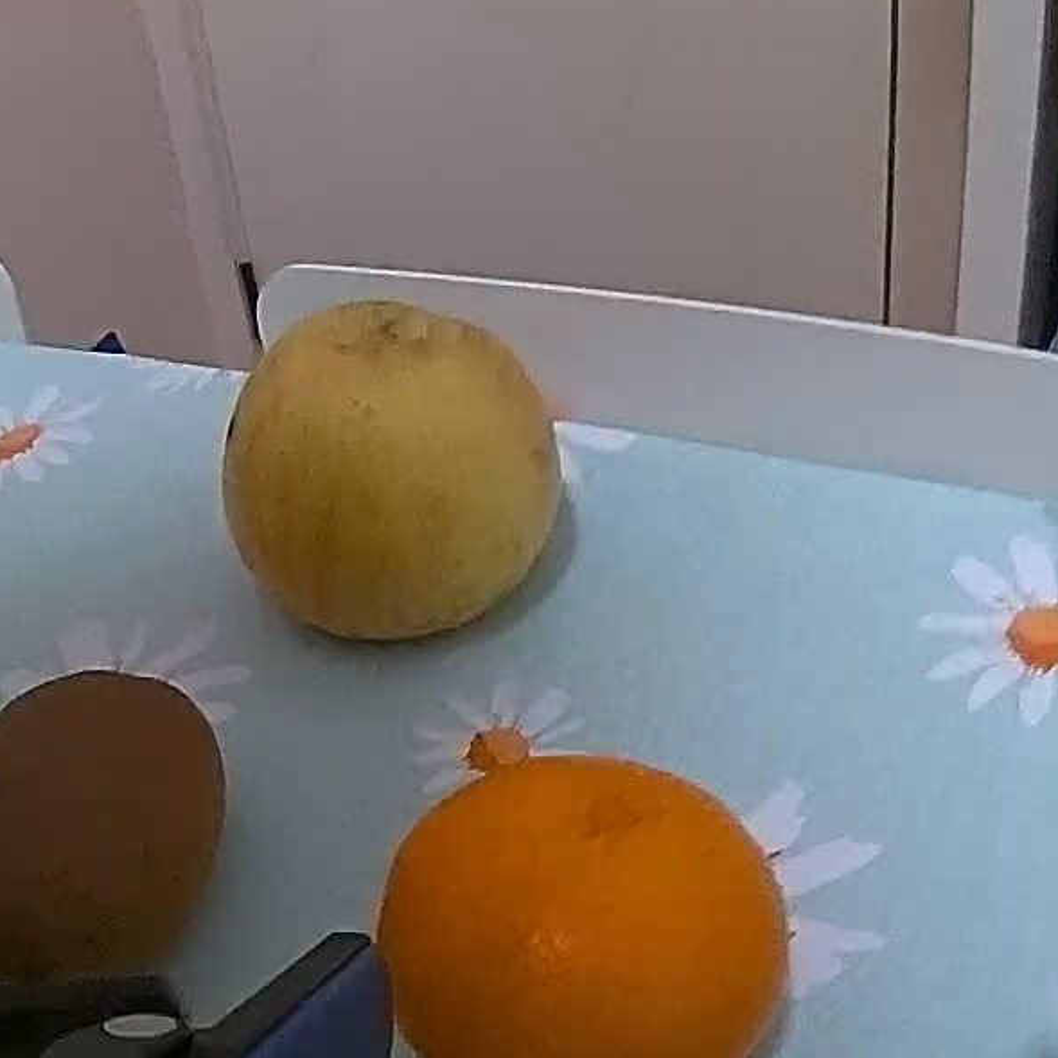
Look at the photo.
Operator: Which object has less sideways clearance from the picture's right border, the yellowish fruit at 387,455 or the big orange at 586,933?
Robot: the big orange
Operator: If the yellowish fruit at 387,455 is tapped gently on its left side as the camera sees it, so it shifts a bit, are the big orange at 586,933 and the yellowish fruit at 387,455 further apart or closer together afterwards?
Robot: closer together
